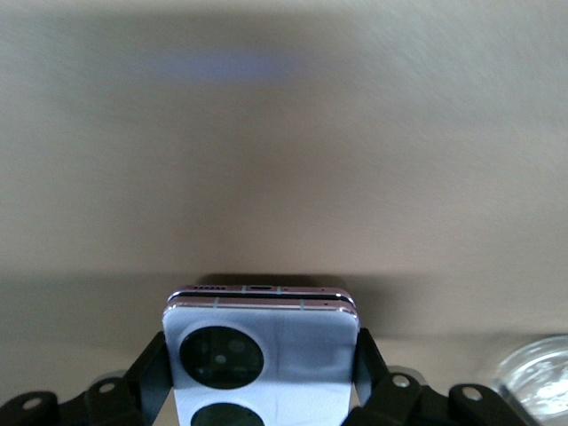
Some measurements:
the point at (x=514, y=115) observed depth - 110 millimeters
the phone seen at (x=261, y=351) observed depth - 129 millimeters
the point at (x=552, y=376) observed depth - 152 millimeters
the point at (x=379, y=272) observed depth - 136 millimeters
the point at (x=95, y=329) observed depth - 149 millimeters
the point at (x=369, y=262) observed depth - 134 millimeters
